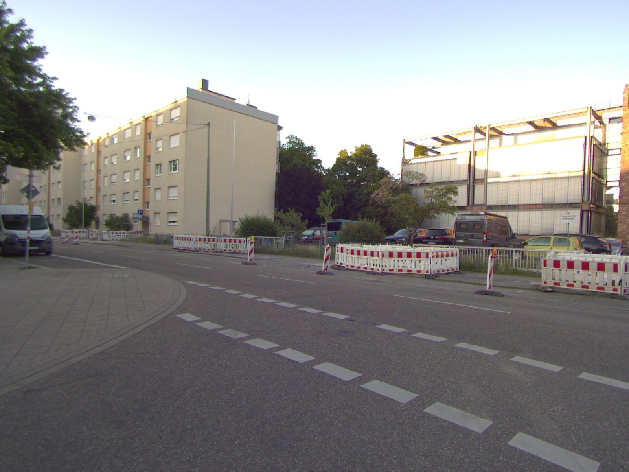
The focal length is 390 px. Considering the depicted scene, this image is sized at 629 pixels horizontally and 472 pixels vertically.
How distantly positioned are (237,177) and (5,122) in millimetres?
30147

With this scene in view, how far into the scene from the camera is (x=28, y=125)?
1727cm

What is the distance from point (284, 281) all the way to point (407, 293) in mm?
3399

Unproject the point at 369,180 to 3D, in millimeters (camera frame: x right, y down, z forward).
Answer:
(8061, -7766, 56837)

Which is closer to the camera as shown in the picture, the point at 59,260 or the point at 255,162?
the point at 59,260

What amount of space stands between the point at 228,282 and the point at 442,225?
5344cm

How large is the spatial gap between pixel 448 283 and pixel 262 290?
23.7ft

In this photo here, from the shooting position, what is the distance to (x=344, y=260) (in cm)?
1833

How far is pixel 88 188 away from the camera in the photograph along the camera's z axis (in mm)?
63056

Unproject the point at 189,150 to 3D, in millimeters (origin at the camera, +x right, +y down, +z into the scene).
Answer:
(-13306, -8739, 41436)

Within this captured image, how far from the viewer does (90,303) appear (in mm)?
6882

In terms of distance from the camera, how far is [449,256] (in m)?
17.4

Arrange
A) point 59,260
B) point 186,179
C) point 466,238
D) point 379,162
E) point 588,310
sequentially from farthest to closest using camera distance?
point 379,162
point 186,179
point 466,238
point 59,260
point 588,310

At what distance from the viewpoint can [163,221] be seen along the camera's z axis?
4418 centimetres

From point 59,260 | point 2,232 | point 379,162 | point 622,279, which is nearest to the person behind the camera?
point 622,279

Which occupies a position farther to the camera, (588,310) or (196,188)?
(196,188)

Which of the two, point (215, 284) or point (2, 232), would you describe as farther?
point (2, 232)

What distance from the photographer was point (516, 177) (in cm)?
5123

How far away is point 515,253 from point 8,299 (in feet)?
63.8

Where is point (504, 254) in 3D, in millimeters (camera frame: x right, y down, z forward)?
(8667, 801, 17615)

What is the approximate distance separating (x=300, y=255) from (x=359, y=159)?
39832 millimetres

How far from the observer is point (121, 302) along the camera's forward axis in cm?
718

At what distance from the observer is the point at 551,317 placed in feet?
23.6
